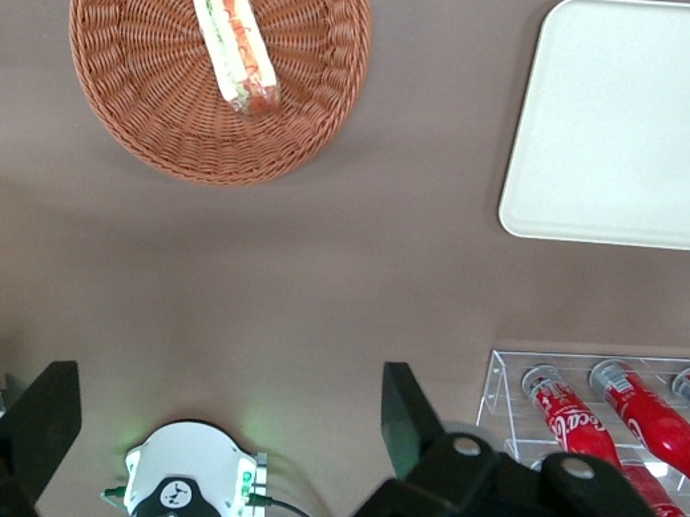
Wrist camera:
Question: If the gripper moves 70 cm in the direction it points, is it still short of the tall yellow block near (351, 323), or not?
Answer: not in view

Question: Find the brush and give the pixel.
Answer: no brush visible

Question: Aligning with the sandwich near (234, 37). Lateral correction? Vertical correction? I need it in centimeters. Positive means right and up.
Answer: -2.1, 15.0

